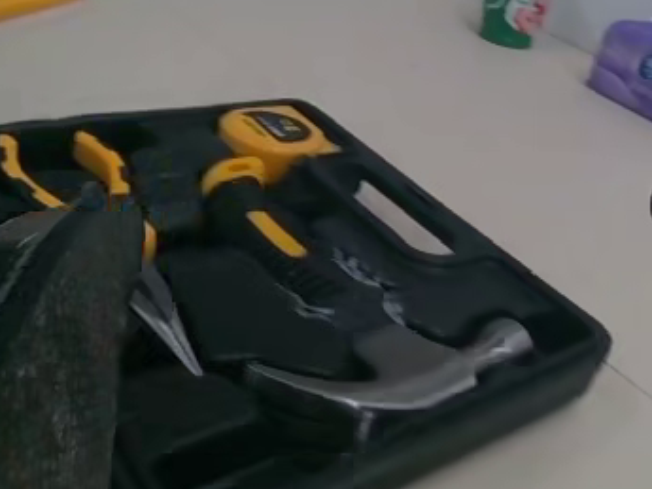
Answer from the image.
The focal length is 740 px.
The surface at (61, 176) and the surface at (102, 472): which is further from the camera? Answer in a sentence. The surface at (61, 176) is more distant.
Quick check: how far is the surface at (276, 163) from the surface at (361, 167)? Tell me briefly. ~0.042 m
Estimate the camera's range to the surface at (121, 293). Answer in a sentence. The camera is 0.093 m from the surface at (121, 293).
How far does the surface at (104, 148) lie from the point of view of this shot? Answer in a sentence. Its depth is about 0.331 m.
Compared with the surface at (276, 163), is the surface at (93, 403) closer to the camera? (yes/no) Yes.
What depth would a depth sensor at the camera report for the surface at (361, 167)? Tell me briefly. 0.362 m, roughly.
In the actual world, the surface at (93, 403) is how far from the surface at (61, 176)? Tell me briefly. Approximately 0.256 m.
